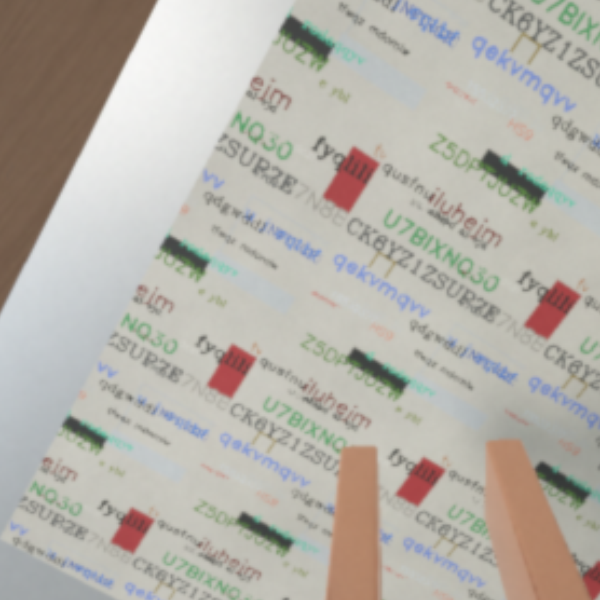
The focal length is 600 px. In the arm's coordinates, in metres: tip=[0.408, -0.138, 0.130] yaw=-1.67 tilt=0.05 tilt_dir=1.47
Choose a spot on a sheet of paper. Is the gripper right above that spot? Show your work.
Sheet of paper: pixel (480, 273)
Going straight down, the gripper lands at: (424, 380)
Error right in the image ≈ 0.018 m
Error up in the image ≈ 0.038 m
Image right, in the arm's axes = (cos(yaw), sin(yaw)) = (cos(-1.67), sin(-1.67)) = (-0.099, -0.995)
Image up, in the arm's axes = (-sin(yaw), cos(yaw)) = (0.995, -0.099)
Move = error right * image right + error up * image up = 0.018 * (-0.099, -0.995) + 0.038 * (0.995, -0.099) = (0.036, -0.022) m
Target = tip + move = (0.408, -0.138) + (0.036, -0.022) = (0.444, -0.160) m
Length of the move = sqrt(0.036^2 + (-0.022)^2) = 0.042 m
Lined up (within 0.02 m)? 0.042 >= 0.02, so no
